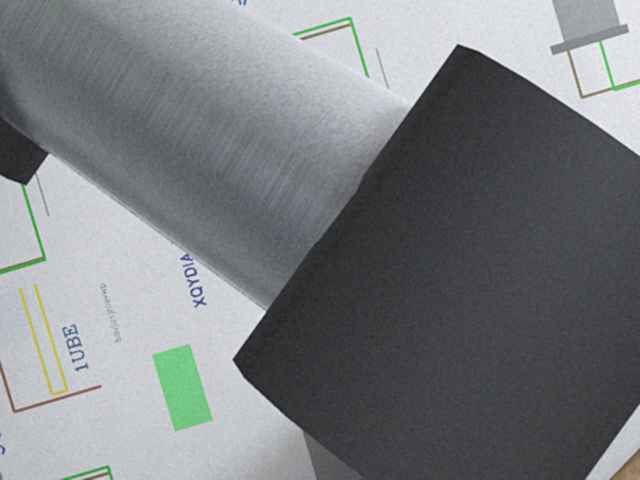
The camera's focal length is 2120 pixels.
what is distance of the spot at pixel (445, 479) to the camera
Give it in m.
Answer: In this image, the depth of the spot at pixel (445, 479) is roughly 0.54 m.
Checking: how far is the spot at pixel (490, 246) from my camera right now? Give it in m.
Answer: The distance from the camera to the spot at pixel (490, 246) is 0.54 m.
Distance between the spot at pixel (322, 403) and the spot at pixel (620, 477) please
Give it in m.
Answer: Between the spot at pixel (322, 403) and the spot at pixel (620, 477), the distance is 0.45 m.
From where this photo was taken, how far away is the spot at pixel (354, 257)? Give it in m.
Answer: From the viewpoint of this photo, the spot at pixel (354, 257) is 0.56 m away.
